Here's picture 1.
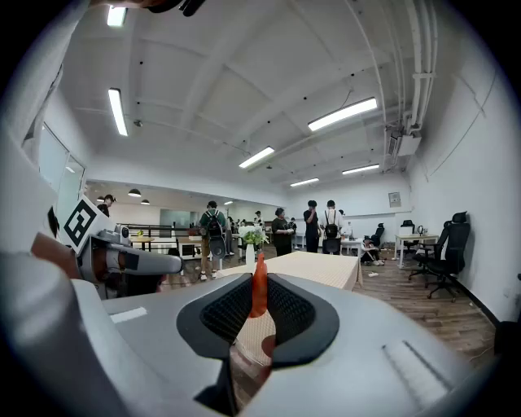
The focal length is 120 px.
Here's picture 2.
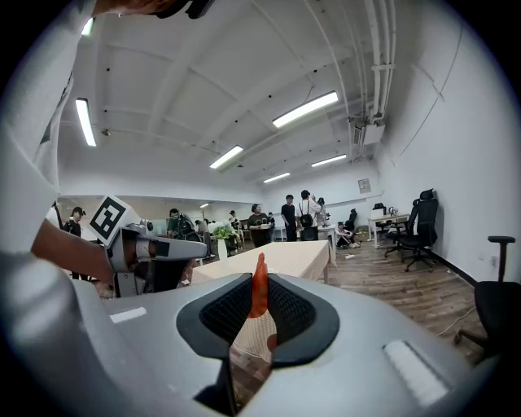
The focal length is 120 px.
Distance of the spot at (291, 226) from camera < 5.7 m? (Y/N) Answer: Y
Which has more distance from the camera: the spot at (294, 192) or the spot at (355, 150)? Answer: spot at (294, 192)
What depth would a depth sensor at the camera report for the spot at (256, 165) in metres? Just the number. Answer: 4.91
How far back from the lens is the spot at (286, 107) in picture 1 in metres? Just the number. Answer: 2.27
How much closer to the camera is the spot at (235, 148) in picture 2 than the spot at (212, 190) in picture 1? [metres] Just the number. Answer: 1.18
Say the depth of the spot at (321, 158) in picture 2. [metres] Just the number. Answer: 4.42
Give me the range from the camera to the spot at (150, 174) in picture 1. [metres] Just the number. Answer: 2.56
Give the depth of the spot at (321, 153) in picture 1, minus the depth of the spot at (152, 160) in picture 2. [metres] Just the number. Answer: 0.87
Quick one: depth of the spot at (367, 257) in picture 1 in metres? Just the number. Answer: 2.55
